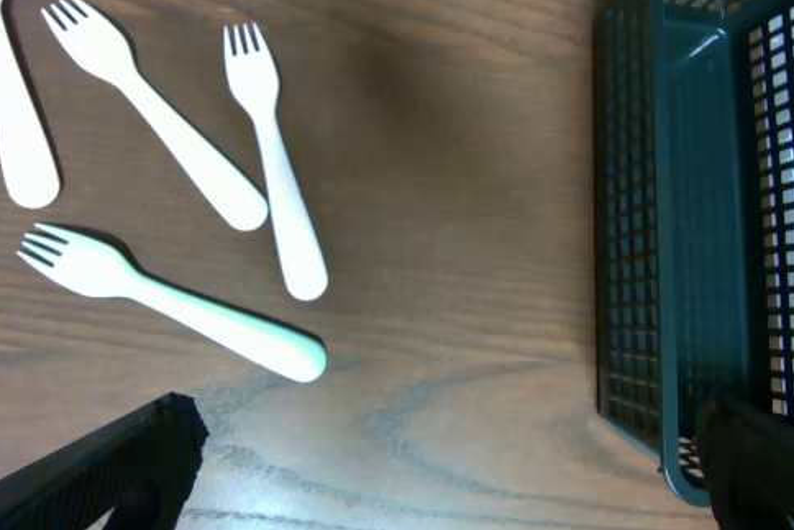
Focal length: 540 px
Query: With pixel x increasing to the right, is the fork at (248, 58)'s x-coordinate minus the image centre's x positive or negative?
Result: negative
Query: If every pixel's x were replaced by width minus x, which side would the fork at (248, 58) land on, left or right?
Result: right
